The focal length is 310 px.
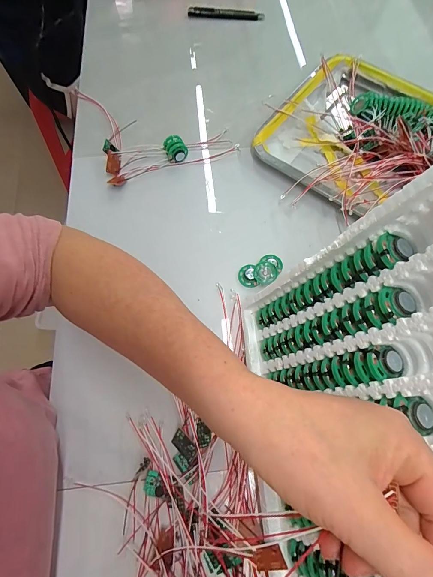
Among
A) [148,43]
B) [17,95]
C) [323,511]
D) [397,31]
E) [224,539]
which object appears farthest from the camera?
[17,95]

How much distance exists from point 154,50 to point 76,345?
2.359 feet

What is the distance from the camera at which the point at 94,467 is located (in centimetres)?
29.3

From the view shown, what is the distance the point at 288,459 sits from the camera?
0.459ft

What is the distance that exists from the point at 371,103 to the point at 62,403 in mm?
554

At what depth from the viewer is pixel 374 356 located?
7.89 inches

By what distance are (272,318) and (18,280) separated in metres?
0.214

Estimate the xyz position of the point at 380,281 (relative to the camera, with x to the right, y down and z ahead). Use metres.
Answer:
(0.106, -0.005, 0.201)

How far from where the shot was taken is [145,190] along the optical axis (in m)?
0.421

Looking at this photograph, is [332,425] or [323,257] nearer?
[332,425]

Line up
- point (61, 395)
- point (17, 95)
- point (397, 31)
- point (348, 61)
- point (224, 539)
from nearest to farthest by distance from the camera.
point (224, 539)
point (61, 395)
point (348, 61)
point (397, 31)
point (17, 95)

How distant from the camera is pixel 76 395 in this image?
31.6 cm

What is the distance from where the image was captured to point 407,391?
18.0cm

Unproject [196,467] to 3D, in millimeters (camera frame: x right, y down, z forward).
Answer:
(-19, 168, 291)

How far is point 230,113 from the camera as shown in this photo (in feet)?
1.562

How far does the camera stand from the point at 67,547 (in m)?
0.272

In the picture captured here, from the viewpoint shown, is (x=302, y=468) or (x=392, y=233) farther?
(x=392, y=233)

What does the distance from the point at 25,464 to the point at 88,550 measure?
134 mm

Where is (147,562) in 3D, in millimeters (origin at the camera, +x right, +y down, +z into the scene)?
(-58, 229, 259)

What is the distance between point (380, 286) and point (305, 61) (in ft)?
2.062

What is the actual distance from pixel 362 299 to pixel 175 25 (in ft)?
2.287

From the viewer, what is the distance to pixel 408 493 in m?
0.150

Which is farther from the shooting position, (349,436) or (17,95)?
(17,95)
